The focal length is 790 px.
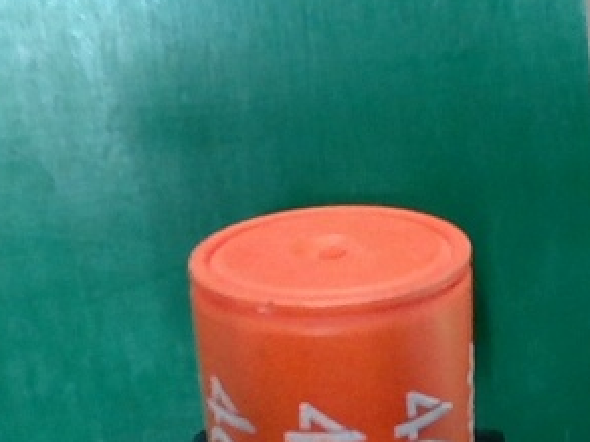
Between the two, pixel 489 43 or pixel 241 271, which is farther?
pixel 489 43

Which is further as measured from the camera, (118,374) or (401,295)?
(118,374)

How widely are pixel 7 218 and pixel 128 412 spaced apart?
0.049 m

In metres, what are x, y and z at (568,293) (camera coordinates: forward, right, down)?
(0.173, 0.062, 0.017)

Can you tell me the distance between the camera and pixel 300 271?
0.387 ft

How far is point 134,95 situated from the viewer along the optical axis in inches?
6.54

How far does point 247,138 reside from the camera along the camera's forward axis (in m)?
0.168

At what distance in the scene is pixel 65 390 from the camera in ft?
0.582

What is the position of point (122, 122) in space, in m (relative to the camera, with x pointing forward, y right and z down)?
(0.167, -0.035, -0.021)

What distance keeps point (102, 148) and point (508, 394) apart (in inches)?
4.13

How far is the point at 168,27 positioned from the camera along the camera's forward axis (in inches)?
6.45

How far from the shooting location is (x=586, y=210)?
170 millimetres

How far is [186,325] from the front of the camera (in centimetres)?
17.5

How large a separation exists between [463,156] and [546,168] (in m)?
0.019

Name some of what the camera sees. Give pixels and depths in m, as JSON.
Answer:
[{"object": "orange cylinder", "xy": [334, 428], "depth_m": 0.112}]

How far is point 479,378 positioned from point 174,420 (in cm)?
6.8

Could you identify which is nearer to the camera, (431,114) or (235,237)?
(235,237)

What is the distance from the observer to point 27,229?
171 mm
